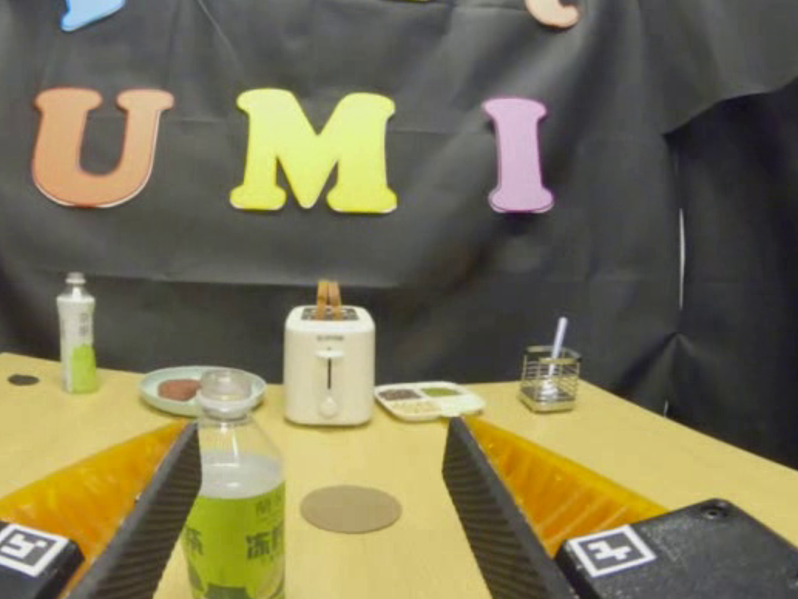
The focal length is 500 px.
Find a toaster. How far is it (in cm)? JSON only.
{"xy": [329, 365], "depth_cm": 62.3}
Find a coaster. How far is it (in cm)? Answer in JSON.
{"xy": [351, 508], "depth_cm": 38.5}
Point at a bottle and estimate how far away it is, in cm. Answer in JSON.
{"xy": [236, 505], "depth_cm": 18.7}
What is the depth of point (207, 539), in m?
0.185
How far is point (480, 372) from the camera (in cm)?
95.7
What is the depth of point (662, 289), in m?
0.983
